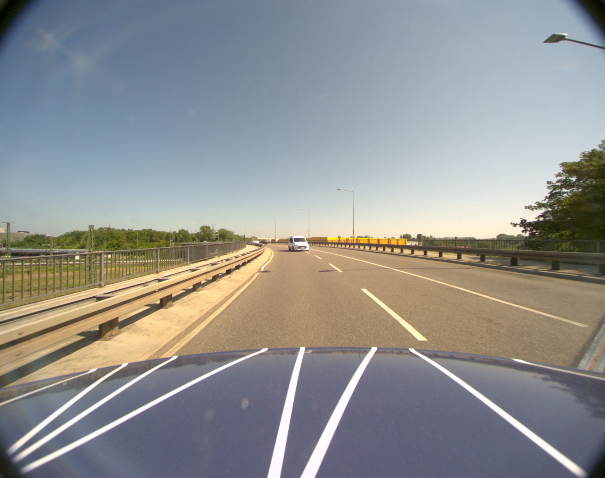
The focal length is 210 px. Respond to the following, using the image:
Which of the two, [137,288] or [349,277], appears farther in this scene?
[349,277]

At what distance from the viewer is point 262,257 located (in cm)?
1723

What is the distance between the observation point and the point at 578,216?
949 centimetres

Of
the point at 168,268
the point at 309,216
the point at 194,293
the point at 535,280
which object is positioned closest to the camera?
the point at 194,293

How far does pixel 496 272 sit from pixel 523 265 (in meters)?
2.63

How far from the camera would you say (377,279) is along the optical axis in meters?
7.78

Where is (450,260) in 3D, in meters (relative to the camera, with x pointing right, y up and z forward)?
(8.20, -1.08, 11.89)

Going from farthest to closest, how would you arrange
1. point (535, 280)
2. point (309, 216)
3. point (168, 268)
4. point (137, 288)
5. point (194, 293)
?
point (309, 216), point (168, 268), point (535, 280), point (137, 288), point (194, 293)

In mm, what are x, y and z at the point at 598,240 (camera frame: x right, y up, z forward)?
(12829, 55, 9236)

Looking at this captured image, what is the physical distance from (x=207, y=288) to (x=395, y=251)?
56.5 feet

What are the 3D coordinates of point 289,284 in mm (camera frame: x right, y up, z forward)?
(-522, -1532, 7615)

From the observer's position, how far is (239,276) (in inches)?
351

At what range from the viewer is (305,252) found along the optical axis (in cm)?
2273

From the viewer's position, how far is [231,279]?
8168mm

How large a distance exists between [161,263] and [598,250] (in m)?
17.0

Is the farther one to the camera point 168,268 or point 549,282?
point 168,268

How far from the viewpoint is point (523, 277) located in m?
7.50

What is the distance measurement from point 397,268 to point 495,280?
12.1ft

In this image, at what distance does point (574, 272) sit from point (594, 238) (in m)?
3.37

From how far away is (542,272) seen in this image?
776cm

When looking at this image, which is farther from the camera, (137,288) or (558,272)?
(558,272)

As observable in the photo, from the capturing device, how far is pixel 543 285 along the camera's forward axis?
20.7ft

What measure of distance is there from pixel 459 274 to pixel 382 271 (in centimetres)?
283
